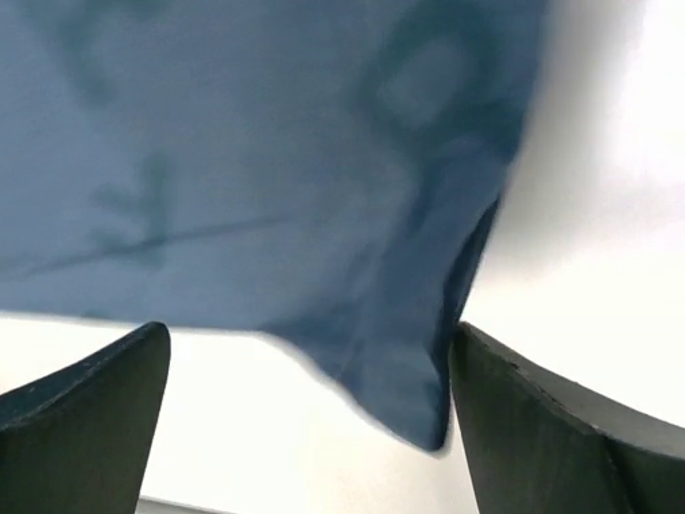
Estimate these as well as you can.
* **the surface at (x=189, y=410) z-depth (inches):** 11.5
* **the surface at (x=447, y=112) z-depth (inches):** 5.6
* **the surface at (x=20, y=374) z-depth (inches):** 13.1
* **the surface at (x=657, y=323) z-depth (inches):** 6.5
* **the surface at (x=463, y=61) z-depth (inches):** 5.3
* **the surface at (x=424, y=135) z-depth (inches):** 5.9
